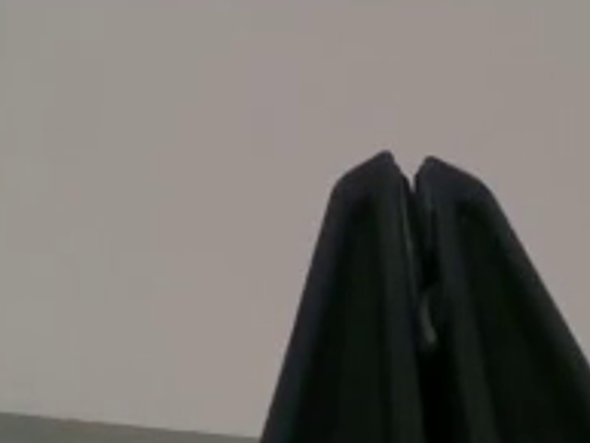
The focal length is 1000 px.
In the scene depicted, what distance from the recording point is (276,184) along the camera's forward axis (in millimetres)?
389

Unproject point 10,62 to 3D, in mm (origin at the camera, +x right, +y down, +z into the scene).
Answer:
(-123, -69, 442)

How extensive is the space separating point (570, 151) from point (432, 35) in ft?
0.32

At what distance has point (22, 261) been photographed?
1.171 ft

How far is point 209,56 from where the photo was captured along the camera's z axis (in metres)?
0.45

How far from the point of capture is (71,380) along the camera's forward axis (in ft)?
1.06

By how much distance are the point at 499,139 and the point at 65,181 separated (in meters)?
0.18

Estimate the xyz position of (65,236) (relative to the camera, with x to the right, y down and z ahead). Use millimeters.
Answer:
(-82, 6, 366)

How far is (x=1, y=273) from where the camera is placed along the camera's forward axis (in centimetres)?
35.3

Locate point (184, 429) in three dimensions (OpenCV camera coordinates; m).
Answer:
(-0.034, 0.065, 0.315)

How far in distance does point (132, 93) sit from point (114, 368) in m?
0.14

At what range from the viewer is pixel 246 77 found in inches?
17.26

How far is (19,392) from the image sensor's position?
1.054ft

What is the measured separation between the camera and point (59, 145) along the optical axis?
40.2cm

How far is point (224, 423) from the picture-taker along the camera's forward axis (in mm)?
315

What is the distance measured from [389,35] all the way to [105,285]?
194mm
